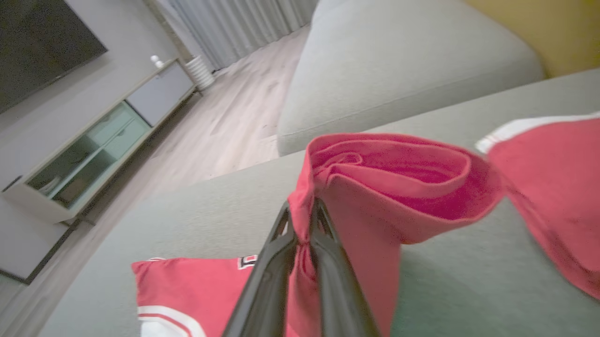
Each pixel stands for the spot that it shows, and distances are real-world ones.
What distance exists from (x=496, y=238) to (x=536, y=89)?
24.8 centimetres

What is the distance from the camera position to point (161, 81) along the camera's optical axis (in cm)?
232.1

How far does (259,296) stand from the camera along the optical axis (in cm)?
6.0

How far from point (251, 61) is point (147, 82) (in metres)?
1.328

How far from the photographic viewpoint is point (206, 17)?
10.297 feet

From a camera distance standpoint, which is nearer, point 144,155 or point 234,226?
point 234,226

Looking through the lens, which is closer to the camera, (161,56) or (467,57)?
(467,57)

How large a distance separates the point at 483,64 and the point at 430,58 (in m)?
0.092

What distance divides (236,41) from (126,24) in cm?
135.9

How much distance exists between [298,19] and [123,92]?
2.295m

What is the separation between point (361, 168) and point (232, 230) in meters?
0.251

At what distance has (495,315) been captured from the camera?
147 millimetres

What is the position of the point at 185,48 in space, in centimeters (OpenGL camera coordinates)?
(-144.0, 174.1, -284.3)

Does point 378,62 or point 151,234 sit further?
point 378,62

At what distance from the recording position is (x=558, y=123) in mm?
180

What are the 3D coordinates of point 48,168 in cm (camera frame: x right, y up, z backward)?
(-177.5, 13.2, -154.9)

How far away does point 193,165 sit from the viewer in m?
1.542

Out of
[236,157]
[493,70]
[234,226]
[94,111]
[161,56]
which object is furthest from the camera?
[161,56]

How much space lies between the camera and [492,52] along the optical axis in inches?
15.57

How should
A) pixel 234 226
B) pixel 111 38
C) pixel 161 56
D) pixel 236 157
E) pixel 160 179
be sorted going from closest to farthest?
pixel 234 226
pixel 236 157
pixel 160 179
pixel 111 38
pixel 161 56

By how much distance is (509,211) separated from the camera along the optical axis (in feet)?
0.604

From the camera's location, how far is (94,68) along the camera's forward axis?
2084 mm

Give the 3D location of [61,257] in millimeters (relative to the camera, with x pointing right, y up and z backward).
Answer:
(-1674, -497, -1537)
